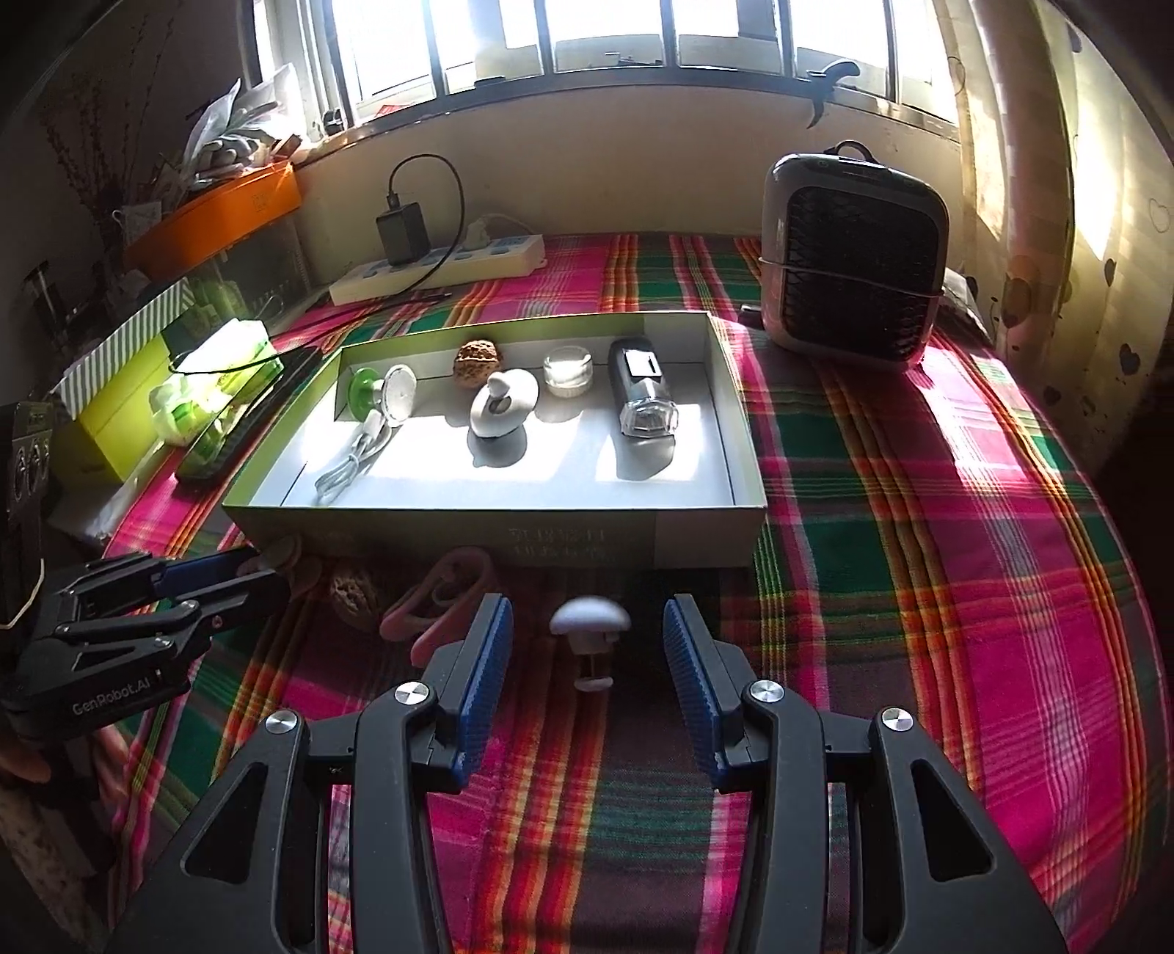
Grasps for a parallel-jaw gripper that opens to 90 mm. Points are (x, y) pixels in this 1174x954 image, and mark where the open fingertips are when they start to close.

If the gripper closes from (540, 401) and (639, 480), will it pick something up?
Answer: No

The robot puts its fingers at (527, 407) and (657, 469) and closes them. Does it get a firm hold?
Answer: No

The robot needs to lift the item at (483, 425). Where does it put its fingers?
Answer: [[465, 391], [558, 448]]

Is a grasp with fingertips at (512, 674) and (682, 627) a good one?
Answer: Yes

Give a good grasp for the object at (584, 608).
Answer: [[528, 663], [665, 637]]

